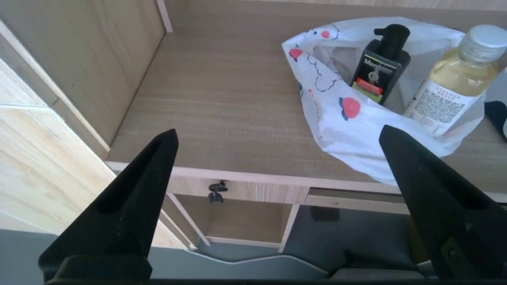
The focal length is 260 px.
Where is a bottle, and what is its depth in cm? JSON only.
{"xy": [463, 72], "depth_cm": 28.9}
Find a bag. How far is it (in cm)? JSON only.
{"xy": [347, 119], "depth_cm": 32.6}
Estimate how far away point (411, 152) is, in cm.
10.6
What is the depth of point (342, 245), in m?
1.004
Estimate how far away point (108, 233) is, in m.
0.076
